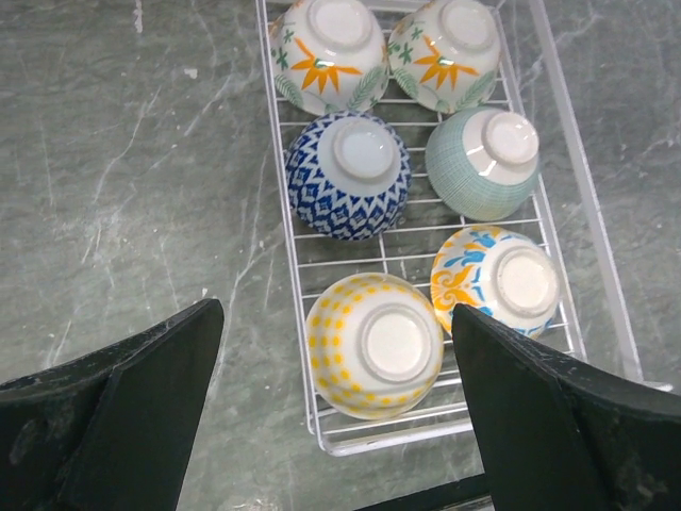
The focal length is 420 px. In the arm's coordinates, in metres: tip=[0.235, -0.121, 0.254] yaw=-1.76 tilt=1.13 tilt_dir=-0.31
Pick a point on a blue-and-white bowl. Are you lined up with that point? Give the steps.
Blue-and-white bowl: pixel (348, 164)
Where the gripper would land if it went straight down: (282, 343)
Offset right in the picture ≈ 0.036 m
Offset up in the picture ≈ 0.129 m
Picture right, in the arm's axes = (cos(yaw), sin(yaw)) = (cos(-1.76), sin(-1.76)) = (-0.188, -0.982)
Picture up, in the arm's axes = (-sin(yaw), cos(yaw)) = (0.982, -0.188)
Move = offset right × picture right + offset up × picture up = 0.036 × (-0.188, -0.982) + 0.129 × (0.982, -0.188) = (0.120, -0.060) m
New position = tip + move = (0.235, -0.121) + (0.120, -0.060) = (0.355, -0.181) m
Distance to move = √(0.120² + (-0.060)²) = 0.134 m
Lined up (within 0.02 m)? 0.134 ≥ 0.02, so no
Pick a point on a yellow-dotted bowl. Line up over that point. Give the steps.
Yellow-dotted bowl: pixel (375, 332)
Where the gripper would land if it went straight down: (282, 343)
Offset right in the picture ≈ 0.057 m
Offset up in the picture ≈ 0.004 m
Picture right, in the arm's axes = (cos(yaw), sin(yaw)) = (cos(-1.76), sin(-1.76)) = (-0.188, -0.982)
Picture up, in the arm's axes = (-sin(yaw), cos(yaw)) = (0.982, -0.188)
Move = offset right × picture right + offset up × picture up = 0.057 × (-0.188, -0.982) + 0.004 × (0.982, -0.188) = (-0.007, -0.057) m
New position = tip + move = (0.235, -0.121) + (-0.007, -0.057) = (0.228, -0.178) m
Distance to move = √((-0.007)² + (-0.057)²) = 0.057 m
Lined up before moving (within 0.02 m)? 0.057 ≥ 0.02, so no
